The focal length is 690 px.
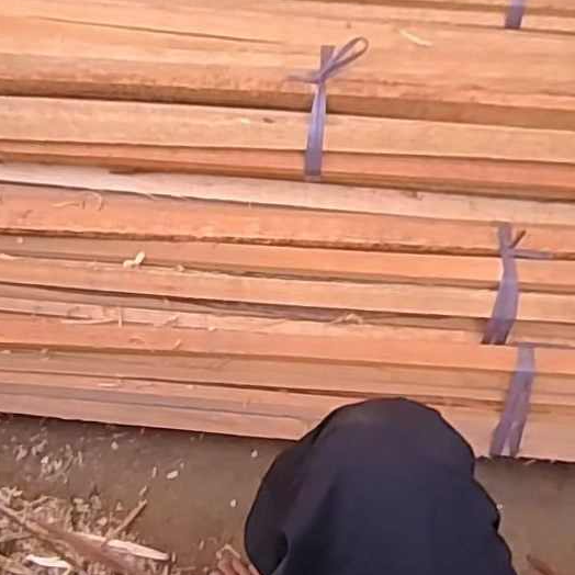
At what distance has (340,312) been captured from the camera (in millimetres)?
859

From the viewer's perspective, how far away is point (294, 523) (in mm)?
469

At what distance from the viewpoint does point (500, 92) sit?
2.789 ft

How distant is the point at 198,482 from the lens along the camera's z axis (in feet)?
3.10

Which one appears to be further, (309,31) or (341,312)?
(309,31)

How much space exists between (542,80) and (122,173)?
1.697 feet

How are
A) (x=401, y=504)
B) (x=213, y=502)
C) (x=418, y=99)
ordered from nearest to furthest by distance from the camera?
(x=401, y=504) → (x=418, y=99) → (x=213, y=502)

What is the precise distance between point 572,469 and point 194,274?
59.6cm

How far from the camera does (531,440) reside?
35.18 inches

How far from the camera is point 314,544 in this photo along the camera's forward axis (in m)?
0.47

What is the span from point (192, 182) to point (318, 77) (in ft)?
0.65

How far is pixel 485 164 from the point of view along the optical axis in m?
0.85

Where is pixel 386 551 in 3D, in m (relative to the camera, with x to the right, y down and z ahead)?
(0.067, 0.180, 0.454)

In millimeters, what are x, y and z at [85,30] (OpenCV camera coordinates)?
(-265, -327, 919)

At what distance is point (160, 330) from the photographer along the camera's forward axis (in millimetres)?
863

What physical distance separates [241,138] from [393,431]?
0.48 meters

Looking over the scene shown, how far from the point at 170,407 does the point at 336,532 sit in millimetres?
455

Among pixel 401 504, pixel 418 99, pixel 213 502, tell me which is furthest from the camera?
pixel 213 502

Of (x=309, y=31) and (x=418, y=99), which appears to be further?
(x=309, y=31)

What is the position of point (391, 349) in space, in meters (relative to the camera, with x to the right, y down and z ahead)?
(0.125, 0.080, 0.863)

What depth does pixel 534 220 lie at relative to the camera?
0.90 m

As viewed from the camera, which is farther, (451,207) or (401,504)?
(451,207)

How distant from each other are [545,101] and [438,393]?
354 mm
